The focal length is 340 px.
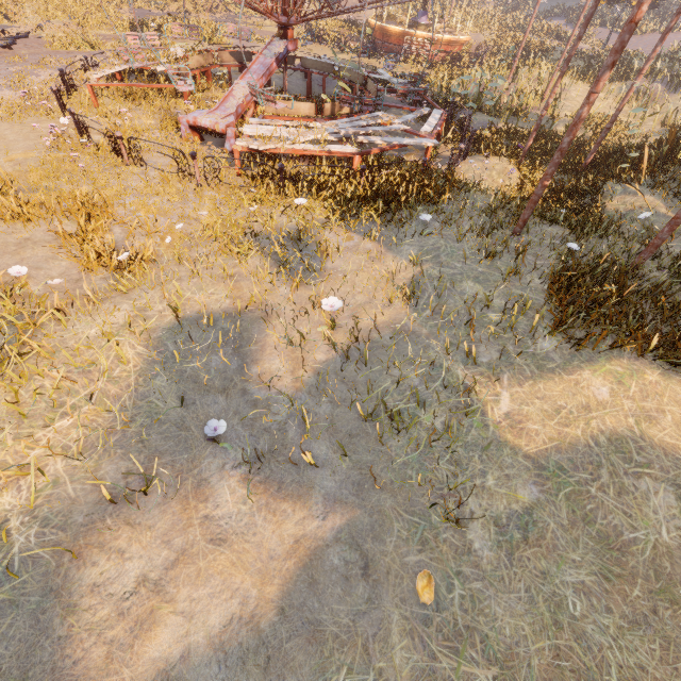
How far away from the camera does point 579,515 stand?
11.6 ft

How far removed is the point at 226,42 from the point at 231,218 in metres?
20.6

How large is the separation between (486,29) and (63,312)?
4222 centimetres

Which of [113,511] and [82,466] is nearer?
[113,511]

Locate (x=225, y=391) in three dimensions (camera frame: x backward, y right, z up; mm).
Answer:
(-4543, -1540, -674)

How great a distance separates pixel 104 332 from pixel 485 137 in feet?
51.2

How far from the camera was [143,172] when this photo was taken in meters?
8.30

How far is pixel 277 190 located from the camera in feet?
26.5

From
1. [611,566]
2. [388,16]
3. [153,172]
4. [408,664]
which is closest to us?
[408,664]

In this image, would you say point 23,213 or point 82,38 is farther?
point 82,38

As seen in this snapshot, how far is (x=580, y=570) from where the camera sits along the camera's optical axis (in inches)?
125

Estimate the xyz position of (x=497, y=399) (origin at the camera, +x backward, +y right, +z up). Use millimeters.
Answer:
(-4449, 2051, -772)

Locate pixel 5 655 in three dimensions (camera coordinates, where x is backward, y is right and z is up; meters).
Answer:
(-2.53, -2.49, -2.35)

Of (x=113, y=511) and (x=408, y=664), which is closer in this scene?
(x=408, y=664)

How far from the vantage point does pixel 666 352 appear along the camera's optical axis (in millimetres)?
4871

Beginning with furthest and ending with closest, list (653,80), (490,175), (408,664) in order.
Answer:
(653,80) > (490,175) > (408,664)

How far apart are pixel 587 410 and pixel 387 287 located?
11.1ft

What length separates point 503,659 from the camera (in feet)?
8.96

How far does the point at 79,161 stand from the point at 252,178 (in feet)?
14.2

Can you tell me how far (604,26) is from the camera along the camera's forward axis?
36.1 meters

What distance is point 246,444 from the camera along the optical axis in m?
4.05

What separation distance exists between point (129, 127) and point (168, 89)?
4.65 metres

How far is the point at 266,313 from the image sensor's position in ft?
16.6
